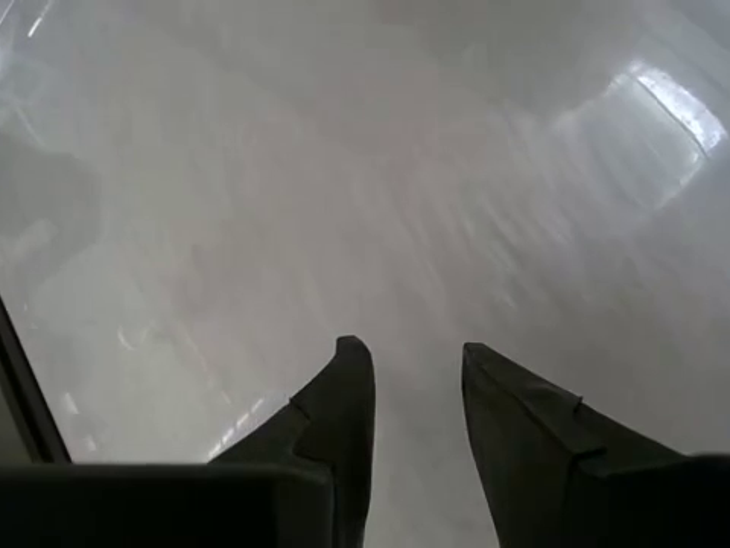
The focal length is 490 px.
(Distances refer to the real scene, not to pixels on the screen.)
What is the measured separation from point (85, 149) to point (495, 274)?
169 millimetres

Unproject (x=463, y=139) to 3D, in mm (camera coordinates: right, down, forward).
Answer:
(26, -36, 129)

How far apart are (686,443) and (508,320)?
46 mm

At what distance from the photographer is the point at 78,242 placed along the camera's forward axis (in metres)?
0.196

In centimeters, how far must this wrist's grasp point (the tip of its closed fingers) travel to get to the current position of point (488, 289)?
2.9

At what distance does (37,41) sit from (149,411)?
0.167m

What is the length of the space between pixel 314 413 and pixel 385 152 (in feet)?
0.290

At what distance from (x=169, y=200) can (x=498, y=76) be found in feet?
0.386

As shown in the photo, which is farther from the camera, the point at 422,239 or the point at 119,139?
the point at 119,139

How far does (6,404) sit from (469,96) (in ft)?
0.734

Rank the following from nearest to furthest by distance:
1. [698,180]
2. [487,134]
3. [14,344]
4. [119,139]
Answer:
[698,180] → [487,134] → [119,139] → [14,344]

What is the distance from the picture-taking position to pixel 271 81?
0.515 ft

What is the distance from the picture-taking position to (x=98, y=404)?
0.188m

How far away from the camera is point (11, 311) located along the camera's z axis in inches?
8.40

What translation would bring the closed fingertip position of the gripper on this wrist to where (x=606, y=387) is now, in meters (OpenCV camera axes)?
(0.044, 0.008, 0.003)

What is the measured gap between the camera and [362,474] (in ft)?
0.274

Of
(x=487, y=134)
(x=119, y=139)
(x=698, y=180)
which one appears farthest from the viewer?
(x=119, y=139)

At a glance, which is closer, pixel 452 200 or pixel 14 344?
pixel 452 200

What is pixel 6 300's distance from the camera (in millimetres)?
215

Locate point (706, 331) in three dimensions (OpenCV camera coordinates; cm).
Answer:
(7.4, 1.2, 10.4)

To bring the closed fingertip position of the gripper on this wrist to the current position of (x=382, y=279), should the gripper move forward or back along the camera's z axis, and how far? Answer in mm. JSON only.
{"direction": "forward", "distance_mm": 29}

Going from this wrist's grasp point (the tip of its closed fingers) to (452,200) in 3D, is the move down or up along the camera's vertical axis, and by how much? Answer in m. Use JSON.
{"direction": "up", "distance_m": 0.038}

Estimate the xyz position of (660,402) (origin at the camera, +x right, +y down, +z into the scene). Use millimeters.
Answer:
(66, 29, 107)

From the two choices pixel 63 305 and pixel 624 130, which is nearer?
pixel 624 130

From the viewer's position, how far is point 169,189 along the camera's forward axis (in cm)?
17.5

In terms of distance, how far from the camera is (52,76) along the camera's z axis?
0.207 meters

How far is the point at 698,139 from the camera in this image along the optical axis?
0.106 metres
